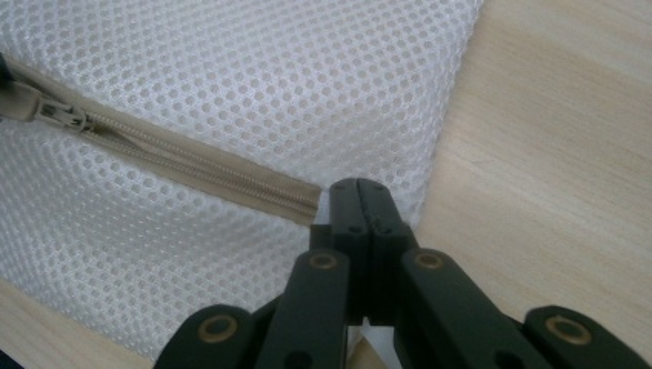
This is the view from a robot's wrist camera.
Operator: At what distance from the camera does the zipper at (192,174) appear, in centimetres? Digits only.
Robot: 9.8
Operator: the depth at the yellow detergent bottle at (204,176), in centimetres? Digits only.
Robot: Not found.
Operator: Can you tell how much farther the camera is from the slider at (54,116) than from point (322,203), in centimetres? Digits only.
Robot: 2.2
